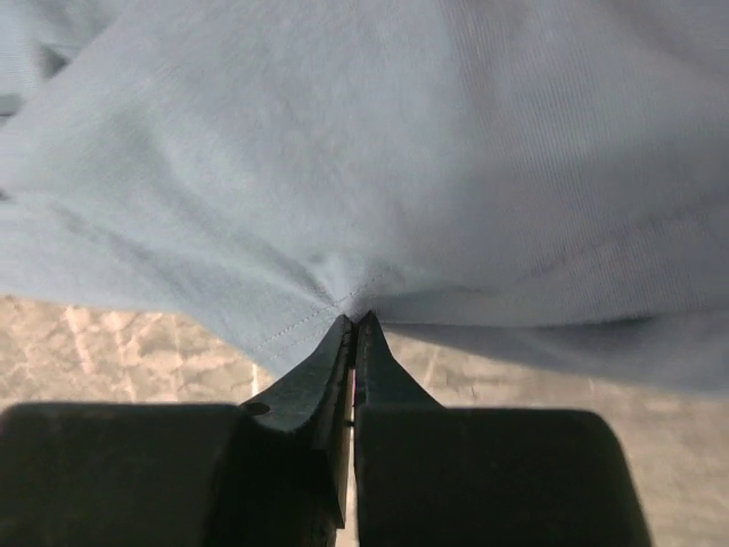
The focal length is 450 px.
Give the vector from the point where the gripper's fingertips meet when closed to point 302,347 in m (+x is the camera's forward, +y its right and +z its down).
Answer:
(0.020, -0.022, 0.010)

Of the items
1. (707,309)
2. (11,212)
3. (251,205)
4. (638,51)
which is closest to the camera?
(638,51)

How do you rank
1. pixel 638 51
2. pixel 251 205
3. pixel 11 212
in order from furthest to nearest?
pixel 11 212 → pixel 251 205 → pixel 638 51

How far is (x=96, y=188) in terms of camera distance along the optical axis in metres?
0.154

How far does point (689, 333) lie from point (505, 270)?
0.171ft

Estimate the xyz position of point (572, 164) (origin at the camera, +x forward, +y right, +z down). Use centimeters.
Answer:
(10.8, 4.8, -2.6)

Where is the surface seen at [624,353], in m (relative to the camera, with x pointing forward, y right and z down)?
(0.130, 0.073, 0.024)

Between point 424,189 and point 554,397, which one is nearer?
point 424,189

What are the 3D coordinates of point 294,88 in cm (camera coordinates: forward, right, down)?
(11.9, -2.1, -4.9)

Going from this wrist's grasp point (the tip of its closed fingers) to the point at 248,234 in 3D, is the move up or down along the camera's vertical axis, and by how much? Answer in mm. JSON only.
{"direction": "up", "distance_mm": 31}

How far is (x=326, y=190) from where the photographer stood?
12.9 cm

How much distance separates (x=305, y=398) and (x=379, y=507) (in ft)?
0.176

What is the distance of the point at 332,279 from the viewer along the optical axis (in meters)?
0.149

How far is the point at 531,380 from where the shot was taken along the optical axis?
155 millimetres

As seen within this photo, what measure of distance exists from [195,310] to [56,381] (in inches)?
5.97

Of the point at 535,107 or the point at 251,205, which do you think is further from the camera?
the point at 251,205

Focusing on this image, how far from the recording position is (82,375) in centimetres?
25.0

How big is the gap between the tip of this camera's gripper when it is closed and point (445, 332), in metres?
0.030

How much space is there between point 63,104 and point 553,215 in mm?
152

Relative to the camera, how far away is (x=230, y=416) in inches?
1.33

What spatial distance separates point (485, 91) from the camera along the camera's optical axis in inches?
4.18

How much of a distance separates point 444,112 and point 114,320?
187mm

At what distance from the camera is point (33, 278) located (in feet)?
0.650

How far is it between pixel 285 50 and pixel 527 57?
60 mm

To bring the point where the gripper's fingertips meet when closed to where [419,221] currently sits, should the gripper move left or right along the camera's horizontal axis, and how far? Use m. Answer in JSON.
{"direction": "right", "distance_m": 0.018}

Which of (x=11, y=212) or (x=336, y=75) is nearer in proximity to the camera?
(x=336, y=75)

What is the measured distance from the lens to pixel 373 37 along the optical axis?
0.108 meters
